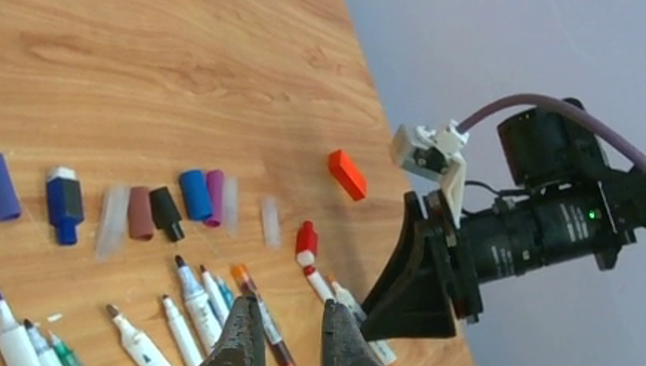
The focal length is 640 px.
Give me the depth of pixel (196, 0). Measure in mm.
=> I'd estimate 526 millimetres.
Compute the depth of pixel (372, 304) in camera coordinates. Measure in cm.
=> The camera is 54.7 centimetres from pixel (372, 304).
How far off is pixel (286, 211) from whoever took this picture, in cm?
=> 52.4 centimetres from the camera.
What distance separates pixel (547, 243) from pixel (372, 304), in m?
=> About 0.152 metres, straight-line.
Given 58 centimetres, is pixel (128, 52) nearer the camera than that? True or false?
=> true
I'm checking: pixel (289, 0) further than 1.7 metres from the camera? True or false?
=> false
